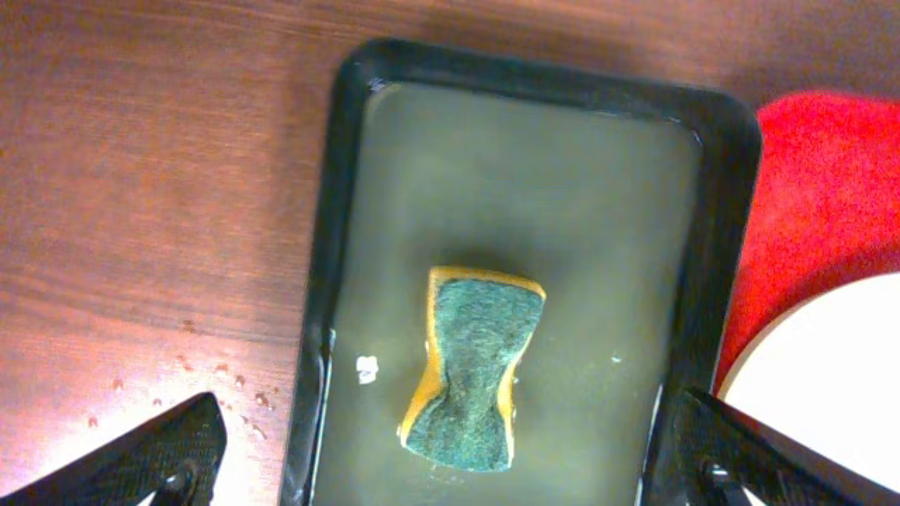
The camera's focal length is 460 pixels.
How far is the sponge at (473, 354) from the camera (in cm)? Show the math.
Physical size ≈ 9.5 cm
Endpoints: (452, 466), (490, 271)
Size in the image = √((490 - 452)² + (466 - 271)²) = 199 px
Depth = focal length · physical size / size in the image = 460 · 9.5 / 199 = 22.0 cm
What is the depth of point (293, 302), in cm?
24.5
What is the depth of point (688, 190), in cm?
23.4
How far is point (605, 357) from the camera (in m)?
0.241
